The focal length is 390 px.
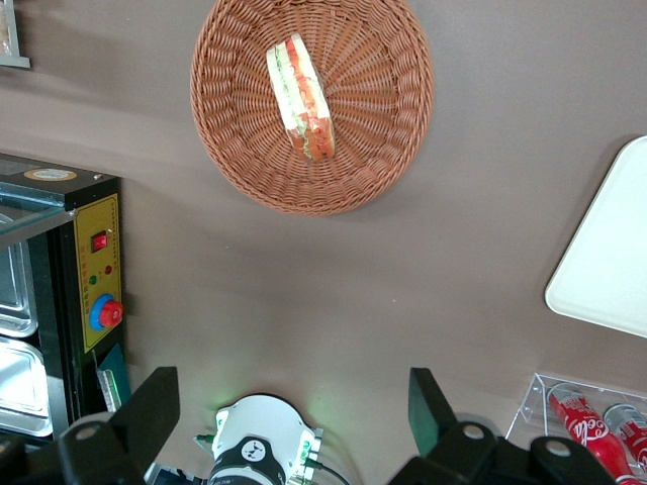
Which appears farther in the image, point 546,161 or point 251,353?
point 251,353

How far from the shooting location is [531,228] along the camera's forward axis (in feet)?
1.800

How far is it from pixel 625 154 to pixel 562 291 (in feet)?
0.665

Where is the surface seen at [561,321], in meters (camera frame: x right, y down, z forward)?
(0.359, 0.113, 0.595)

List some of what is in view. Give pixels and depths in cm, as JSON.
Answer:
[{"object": "sandwich", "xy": [300, 96], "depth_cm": 41.9}]

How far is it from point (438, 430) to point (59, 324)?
23.49 inches

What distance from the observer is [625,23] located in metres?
0.451

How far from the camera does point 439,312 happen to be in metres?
0.613

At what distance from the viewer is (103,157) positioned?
1.919ft

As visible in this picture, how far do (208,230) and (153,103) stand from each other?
0.196 metres

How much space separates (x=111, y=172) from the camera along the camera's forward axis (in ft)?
1.945

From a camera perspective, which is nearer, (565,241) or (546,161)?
(546,161)

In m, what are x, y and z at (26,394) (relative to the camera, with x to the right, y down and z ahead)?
(-0.505, 0.248, 0.658)

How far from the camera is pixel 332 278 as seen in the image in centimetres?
61.4

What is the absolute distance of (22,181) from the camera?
0.500 meters

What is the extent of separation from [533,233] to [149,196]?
0.569m

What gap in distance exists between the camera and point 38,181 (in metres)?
0.510

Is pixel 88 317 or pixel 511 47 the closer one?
pixel 511 47
